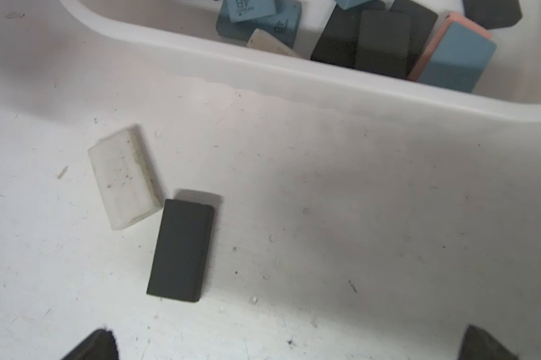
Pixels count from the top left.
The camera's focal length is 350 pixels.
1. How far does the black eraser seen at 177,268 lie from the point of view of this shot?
17.3cm
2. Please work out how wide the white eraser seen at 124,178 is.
2.7cm
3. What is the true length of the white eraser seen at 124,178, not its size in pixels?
4.7cm
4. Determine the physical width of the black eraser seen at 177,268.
2.6cm
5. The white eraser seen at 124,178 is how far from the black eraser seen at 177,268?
5.2cm
